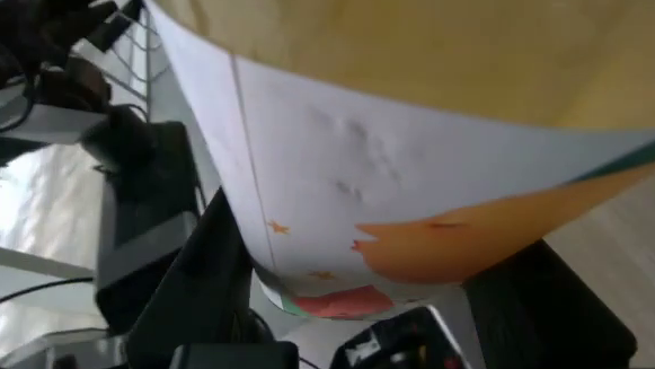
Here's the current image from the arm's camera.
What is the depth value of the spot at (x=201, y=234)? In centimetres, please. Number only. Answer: 9.1
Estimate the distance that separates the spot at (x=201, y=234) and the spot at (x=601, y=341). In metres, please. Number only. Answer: 0.088
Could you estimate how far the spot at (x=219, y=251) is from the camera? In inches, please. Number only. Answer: 3.5
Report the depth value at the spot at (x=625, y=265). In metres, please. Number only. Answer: 0.308
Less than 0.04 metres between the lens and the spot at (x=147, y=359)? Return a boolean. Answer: False
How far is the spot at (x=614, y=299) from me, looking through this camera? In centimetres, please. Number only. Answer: 30.2
